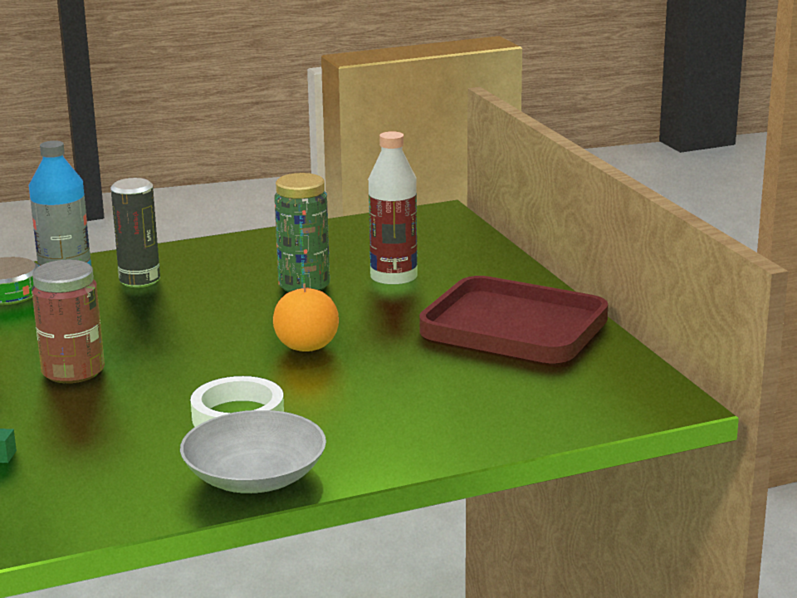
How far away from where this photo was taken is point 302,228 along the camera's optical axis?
1913mm

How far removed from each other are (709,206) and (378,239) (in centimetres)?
275.0

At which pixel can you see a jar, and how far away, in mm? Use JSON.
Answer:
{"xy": [67, 321], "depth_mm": 1692}

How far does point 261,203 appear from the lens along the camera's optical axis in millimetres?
4618

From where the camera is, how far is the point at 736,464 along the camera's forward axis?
1.688m

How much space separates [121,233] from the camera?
6.405 ft

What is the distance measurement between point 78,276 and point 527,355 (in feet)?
1.690

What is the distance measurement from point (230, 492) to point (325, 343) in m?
0.324

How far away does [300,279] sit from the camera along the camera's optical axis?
1.940 m

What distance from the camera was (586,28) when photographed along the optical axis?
4.905m

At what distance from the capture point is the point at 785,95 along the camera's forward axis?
2698mm

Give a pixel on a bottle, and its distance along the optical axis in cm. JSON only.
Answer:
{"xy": [58, 208], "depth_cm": 197.1}

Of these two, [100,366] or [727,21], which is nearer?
[100,366]

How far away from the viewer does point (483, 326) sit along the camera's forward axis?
1.847 m

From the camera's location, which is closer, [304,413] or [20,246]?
[304,413]

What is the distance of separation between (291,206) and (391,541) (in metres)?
1.131

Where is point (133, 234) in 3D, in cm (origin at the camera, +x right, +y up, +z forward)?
(-33.7, 8.2, 194.8)

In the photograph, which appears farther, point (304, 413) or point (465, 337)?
point (465, 337)

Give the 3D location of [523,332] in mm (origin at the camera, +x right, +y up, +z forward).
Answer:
(149, -40, 1830)
